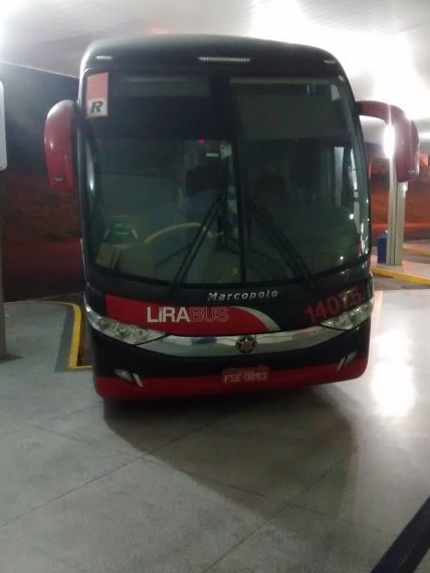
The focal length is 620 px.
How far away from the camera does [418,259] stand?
19639 mm

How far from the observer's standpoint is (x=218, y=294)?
4801 millimetres

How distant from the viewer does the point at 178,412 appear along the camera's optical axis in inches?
216

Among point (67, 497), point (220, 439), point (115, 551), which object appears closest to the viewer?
point (115, 551)

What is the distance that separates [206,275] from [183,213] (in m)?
0.54

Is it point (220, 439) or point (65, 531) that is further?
point (220, 439)

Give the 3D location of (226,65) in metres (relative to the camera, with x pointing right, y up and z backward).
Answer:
(0.09, 1.79, -5.08)

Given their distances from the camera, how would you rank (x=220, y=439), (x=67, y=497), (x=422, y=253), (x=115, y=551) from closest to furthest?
1. (x=115, y=551)
2. (x=67, y=497)
3. (x=220, y=439)
4. (x=422, y=253)

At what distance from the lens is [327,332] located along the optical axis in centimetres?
503

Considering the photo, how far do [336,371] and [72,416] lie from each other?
2.29 meters

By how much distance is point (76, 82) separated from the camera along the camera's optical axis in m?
14.4

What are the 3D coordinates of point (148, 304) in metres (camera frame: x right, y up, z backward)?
(-0.51, -0.14, -4.77)

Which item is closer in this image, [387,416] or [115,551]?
[115,551]

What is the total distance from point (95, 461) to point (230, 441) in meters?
1.06

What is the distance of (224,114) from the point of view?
501cm

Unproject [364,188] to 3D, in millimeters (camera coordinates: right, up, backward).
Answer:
(1267, 836, -5311)

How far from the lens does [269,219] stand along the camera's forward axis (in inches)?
195

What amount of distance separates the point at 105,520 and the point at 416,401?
3275 millimetres

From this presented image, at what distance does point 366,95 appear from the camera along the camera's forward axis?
14208 mm

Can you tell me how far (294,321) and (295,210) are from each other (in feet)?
3.00

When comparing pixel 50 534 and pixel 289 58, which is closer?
pixel 50 534

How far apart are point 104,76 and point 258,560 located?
3735 mm

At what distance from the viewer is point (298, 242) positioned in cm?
500
